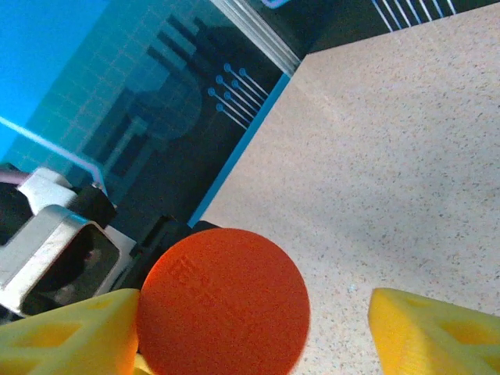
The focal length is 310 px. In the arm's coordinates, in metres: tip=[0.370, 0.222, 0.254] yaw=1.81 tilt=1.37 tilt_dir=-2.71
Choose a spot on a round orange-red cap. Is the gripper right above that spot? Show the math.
Round orange-red cap: pixel (223, 310)
Where the gripper would land: (255, 304)
Error right in the image ≈ -0.003 m
Error up in the image ≈ -0.004 m
Image right, in the arm's axes = (cos(yaw), sin(yaw)) = (cos(1.81), sin(1.81)) = (-0.237, 0.972)
Image up, in the arm's axes = (-sin(yaw), cos(yaw)) = (-0.972, -0.237)
Move = error right * image right + error up * image up = -0.003 * (-0.237, 0.972) + (-0.004) * (-0.972, -0.237) = (0.005, -0.002) m
Goal = tip + move = (0.370, 0.222) + (0.005, -0.002) = (0.375, 0.220) m
Length of the move = sqrt(0.005^2 + (-0.002)^2) = 0.005 m
Lined up (within 0.02 m)? 0.005 < 0.02, so yes
